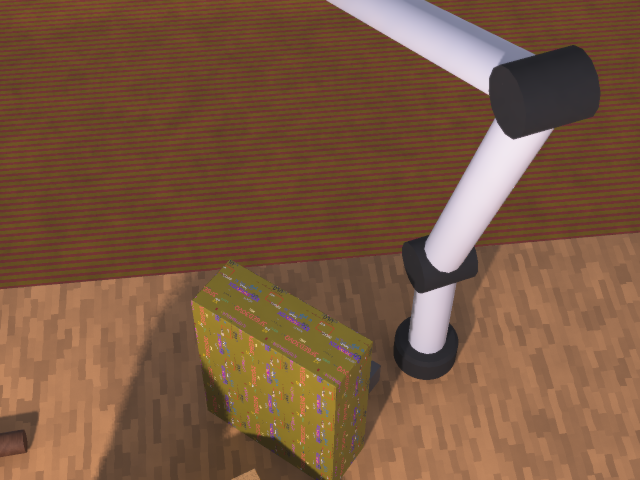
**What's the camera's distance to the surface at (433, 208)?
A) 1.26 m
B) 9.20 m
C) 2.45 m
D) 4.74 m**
C)

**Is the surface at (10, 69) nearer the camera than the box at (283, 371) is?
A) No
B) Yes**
A)

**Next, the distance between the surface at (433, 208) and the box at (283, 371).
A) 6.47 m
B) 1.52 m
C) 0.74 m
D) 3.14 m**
B)

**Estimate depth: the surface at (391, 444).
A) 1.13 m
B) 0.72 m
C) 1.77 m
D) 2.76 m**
A)

